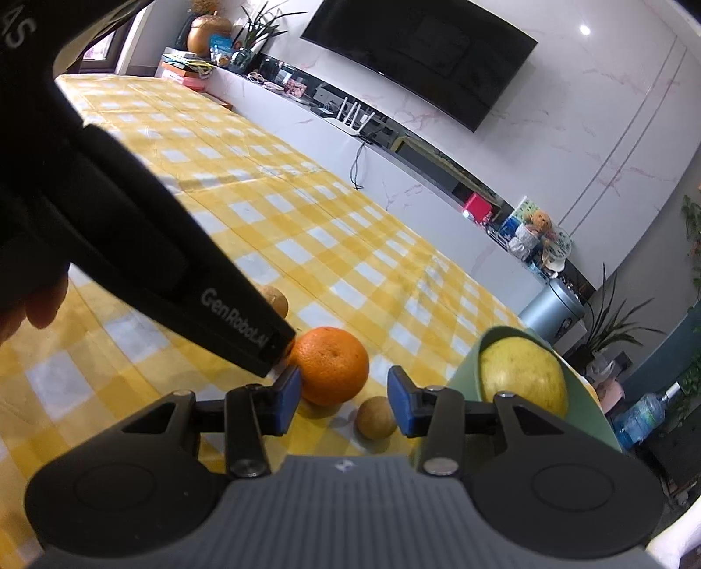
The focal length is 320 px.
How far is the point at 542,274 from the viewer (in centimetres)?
156.6

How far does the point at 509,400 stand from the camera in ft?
0.277

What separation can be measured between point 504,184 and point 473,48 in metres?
0.788

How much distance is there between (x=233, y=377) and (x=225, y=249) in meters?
0.112

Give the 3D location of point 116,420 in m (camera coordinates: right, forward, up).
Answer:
(-0.101, 0.111, -0.055)

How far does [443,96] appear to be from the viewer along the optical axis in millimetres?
1449

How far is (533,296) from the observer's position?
4.994 ft

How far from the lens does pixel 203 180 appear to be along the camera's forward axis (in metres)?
0.295

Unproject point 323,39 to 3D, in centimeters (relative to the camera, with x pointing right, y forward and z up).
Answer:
(-13.3, 151.0, 152.4)

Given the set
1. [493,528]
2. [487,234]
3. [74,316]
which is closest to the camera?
[493,528]

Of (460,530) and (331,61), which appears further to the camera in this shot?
(331,61)

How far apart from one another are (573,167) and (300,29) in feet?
6.124

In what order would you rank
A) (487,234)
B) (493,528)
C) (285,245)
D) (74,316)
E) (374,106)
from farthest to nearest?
(374,106) → (487,234) → (285,245) → (74,316) → (493,528)

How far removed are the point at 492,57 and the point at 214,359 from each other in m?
1.866

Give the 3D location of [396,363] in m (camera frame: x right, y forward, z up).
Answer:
(0.039, 0.246, -0.052)

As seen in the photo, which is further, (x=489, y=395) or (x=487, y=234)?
(x=487, y=234)

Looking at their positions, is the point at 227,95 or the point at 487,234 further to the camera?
the point at 227,95

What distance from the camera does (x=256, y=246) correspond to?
0.860 feet

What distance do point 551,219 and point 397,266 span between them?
1663 mm

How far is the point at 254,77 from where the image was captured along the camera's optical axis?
1.710 m

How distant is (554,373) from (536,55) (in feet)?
6.462

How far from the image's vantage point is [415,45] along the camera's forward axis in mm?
1367

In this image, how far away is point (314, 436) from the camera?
163 mm
